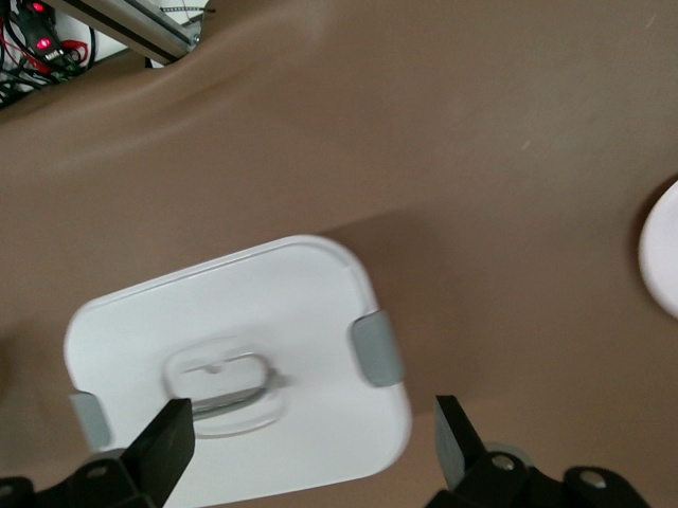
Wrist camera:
- Estimate how far from the lens pixel column 591, row 196 is.
- 45.7 cm
- Could you work out the distance between pixel column 316, row 292 and pixel column 420, row 365?
- 22.0 cm
- Which of the two, pixel column 420, row 365 or pixel column 316, row 292, is further from the camera?
- pixel column 420, row 365
- How far away from the viewer does pixel column 76, row 365 sit?
- 42.3 cm
- Say the depth of pixel column 269, row 73.
- 50.3 cm
- How far is pixel column 486, row 72 from me, looking through this camera?
- 46.0 cm
- please estimate depth for pixel column 291, row 233
- 52.4 cm
